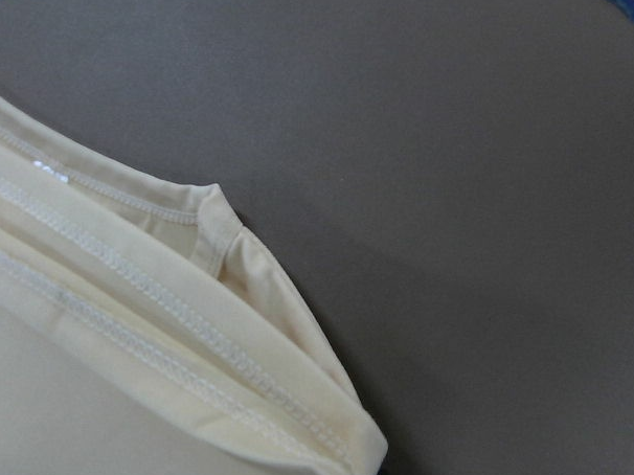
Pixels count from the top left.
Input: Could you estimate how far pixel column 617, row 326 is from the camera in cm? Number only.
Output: 19.1
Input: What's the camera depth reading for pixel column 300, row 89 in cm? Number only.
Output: 21.4
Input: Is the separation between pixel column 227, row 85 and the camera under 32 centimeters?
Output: Yep.
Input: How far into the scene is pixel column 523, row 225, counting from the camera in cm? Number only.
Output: 19.8
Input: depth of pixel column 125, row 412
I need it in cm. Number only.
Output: 20.2
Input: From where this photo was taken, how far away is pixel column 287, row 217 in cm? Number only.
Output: 20.8
